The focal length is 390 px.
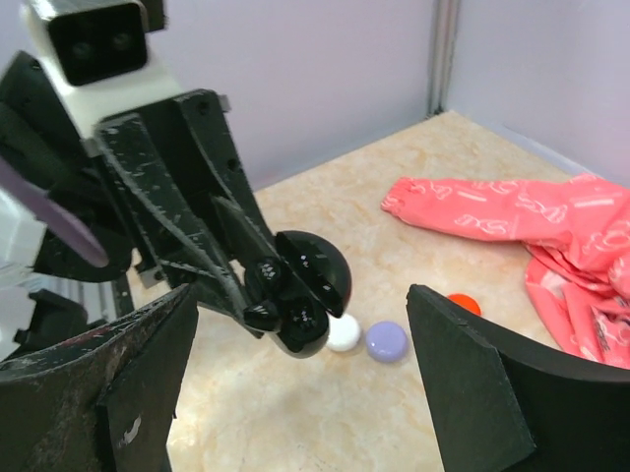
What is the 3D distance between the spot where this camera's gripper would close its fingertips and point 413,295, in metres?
0.04

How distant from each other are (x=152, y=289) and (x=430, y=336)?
537 mm

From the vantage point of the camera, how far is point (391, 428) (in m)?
0.40

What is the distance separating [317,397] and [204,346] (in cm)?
16.4

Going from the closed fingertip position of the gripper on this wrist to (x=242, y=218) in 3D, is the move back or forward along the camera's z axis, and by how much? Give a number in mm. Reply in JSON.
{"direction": "forward", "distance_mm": 43}

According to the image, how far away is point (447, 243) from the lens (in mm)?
563

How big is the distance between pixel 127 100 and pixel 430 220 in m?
0.46

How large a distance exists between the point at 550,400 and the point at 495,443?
0.082 ft

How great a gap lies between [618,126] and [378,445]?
0.56 metres

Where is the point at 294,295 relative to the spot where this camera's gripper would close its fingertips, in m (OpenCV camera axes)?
(-0.005, 0.004, 0.015)

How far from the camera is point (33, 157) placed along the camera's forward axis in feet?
0.80

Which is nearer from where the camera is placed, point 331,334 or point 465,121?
point 331,334

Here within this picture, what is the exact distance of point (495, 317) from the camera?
0.47 meters

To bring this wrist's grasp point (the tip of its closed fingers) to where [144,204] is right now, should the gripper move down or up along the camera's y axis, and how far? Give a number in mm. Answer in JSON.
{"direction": "up", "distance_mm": 37}

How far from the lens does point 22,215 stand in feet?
0.85

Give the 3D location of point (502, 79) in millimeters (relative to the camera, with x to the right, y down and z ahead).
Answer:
(344, -294, 701)

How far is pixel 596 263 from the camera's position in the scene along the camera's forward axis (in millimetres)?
444

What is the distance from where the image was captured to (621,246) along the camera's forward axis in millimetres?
423

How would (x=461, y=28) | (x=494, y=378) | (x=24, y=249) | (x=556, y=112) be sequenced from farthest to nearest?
1. (x=461, y=28)
2. (x=556, y=112)
3. (x=24, y=249)
4. (x=494, y=378)

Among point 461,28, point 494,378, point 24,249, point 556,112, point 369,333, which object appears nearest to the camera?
point 494,378

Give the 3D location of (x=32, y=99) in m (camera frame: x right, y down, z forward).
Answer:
(-0.165, -0.082, 0.223)

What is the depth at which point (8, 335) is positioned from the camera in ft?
1.10

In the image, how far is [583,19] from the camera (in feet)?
1.77

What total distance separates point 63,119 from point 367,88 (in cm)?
64.0

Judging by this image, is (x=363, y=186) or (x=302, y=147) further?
(x=302, y=147)

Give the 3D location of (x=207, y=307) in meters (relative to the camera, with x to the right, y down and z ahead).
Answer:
(-0.058, 0.036, 0.206)

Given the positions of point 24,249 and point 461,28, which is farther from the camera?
point 461,28
